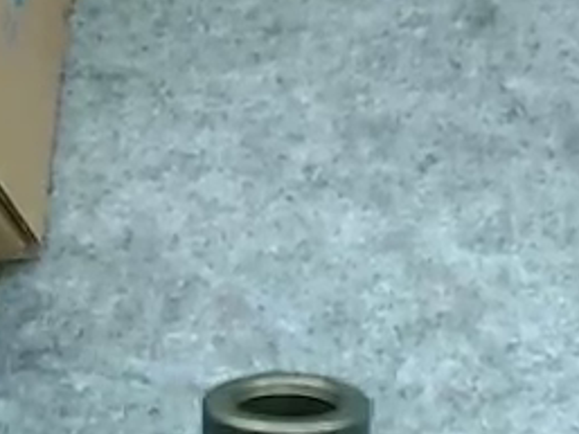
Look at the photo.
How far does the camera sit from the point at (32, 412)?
roughly 19.7 cm

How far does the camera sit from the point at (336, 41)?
roughly 23.7 cm

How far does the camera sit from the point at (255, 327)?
roughly 19.8 cm

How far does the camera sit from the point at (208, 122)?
roughly 23.0 cm

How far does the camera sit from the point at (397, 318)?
roughly 19.4 cm

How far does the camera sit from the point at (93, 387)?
roughly 19.8 cm

